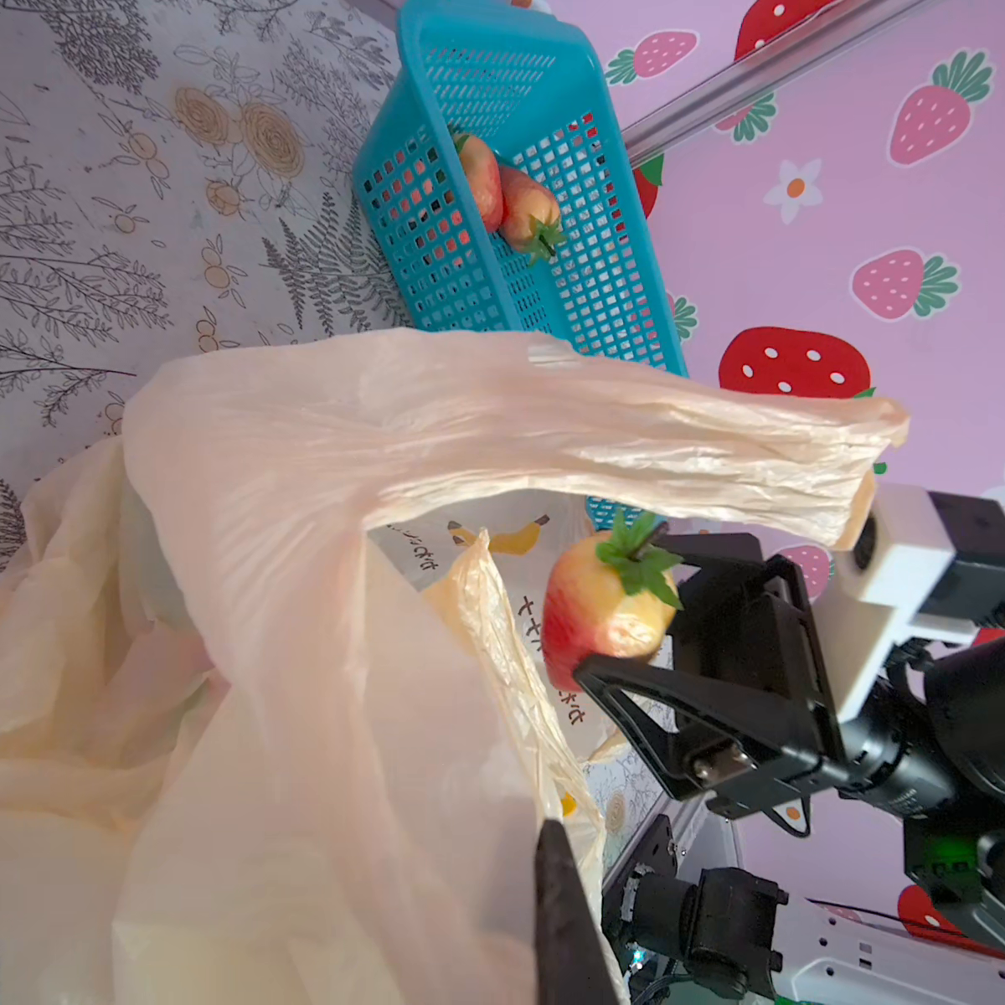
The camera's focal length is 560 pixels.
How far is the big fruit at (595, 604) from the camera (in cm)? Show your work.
Real size ≈ 6.0 cm
Endpoints: (541, 630), (671, 570)
Size in the image = sqrt((671 - 541)^2 + (630 - 570)^2) = 143 px
Depth = focal length * real size / size in the image = 560 * 6.0 / 143 = 23.5 cm
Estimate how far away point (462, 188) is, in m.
0.313
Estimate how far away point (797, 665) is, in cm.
22.5
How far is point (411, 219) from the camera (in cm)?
36.2
